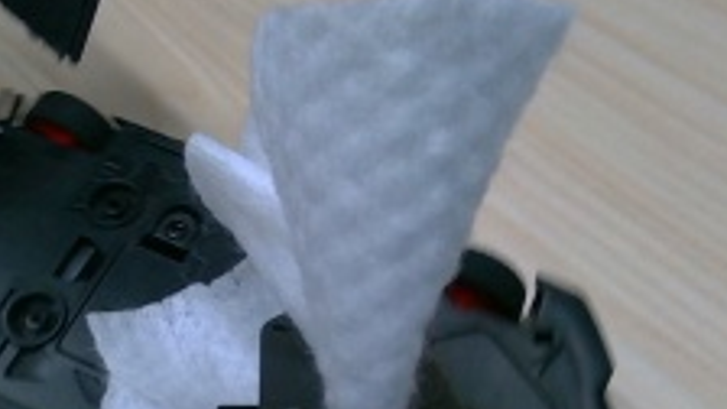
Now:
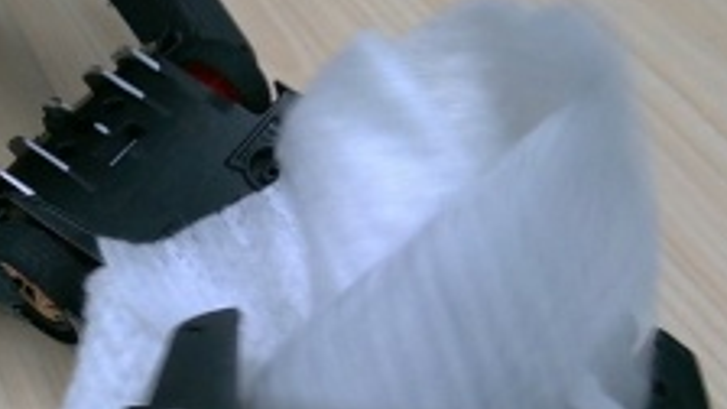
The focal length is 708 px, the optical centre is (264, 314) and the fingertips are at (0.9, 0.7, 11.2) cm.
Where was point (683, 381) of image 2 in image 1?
[573, 329]
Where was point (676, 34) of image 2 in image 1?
out of view
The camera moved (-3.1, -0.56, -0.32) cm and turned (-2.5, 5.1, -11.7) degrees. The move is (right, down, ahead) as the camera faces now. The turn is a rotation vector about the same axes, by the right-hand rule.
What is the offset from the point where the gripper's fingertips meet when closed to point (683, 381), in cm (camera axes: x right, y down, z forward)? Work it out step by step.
Match in image 1: (573, 329)
Lens distortion: small
With the camera's turn undone = (573, 329) rotated by (2.5, -5.1, 11.7) degrees = (495, 352)
Parallax in x = 495 - 683 = -188 px
Pixels from centre = 495 - 264 = 231 px
Depth = (focal length × move right - pixels from centre × move ahead) / parallax = (708 × (-3.1) - 231 × (-0.32)) / (-188) = (-2194.8 - (-73.92)) / (-188) = -2120.88 / (-188) = 11.3 cm
Right of the camera = (x - centre x) × depth / focal length = (683 - 264) × 11.3 / 708 = 6.7 cm
Down from the camera = (y - centre y) × depth / focal length = (381 - 314) × 11.3 / 708 = 1.1 cm
From the fingertips = (right, down, depth) - fingertips = (6.7, 1.1, 11.3) - (0.9, 0.7, 11.2) = (5.8, 0.4, 0.1) cm
Would the fingertips close on that exact spot? no
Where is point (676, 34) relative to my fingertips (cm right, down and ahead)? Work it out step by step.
Match in image 1: out of view, so can't triangulate
Estimated depth ≈ 24.0 cm
Right of the camera ≈ 14.1 cm
Down from the camera ≈ -9.6 cm
From the fingertips = (right, down, depth) - fingertips = (14.1, -9.6, 24.0) - (0.9, 0.7, 11.2) = (13.2, -10.3, 12.8) cm
Would the fingertips close on that exact spot? no
